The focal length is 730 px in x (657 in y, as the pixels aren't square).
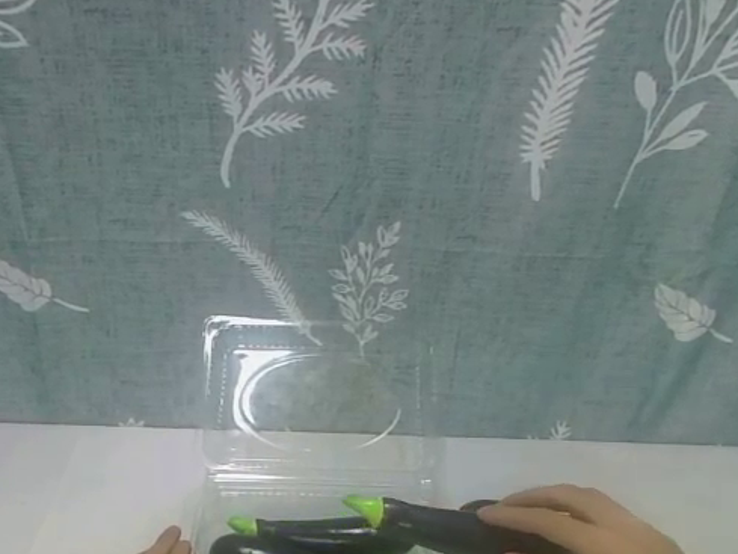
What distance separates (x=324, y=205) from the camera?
25.70 inches

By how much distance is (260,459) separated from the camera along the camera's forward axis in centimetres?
70.6

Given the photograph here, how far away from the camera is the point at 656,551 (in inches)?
16.35

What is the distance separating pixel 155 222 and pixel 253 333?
14.6cm

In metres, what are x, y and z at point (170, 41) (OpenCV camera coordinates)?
(-0.154, -0.199, 0.590)

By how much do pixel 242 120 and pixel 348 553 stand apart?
1.329ft

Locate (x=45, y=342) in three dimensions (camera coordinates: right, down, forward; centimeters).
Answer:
(-31.3, 6.8, 68.2)

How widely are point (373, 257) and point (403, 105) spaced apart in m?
0.147

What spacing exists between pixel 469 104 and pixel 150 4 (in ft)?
0.848

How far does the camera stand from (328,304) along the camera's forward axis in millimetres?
705

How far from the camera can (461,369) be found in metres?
0.728

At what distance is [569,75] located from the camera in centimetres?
61.5

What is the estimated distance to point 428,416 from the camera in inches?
28.90

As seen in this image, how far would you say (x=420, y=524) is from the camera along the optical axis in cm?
48.4

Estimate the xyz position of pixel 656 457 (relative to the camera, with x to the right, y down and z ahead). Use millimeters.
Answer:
(300, 210, 775)

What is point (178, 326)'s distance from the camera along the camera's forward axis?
69.1 centimetres
